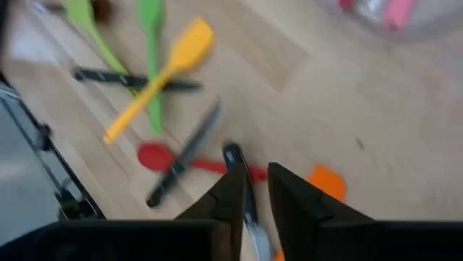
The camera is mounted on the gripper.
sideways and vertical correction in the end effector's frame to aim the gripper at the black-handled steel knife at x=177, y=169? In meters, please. 0.081 meters to the left, 0.094 meters down
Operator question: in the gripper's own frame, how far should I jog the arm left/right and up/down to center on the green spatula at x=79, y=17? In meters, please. 0.255 meters to the left, 0.096 meters up
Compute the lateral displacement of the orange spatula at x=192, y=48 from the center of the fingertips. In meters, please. 0.061 meters to the left
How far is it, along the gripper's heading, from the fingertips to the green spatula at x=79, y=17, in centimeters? 31.2 centimeters
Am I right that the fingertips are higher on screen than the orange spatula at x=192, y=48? no
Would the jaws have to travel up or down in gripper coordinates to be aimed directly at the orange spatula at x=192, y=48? up
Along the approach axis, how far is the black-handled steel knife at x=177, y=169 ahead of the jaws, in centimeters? 16.6 centimeters
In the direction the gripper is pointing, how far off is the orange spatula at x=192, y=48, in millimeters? 209 millimeters
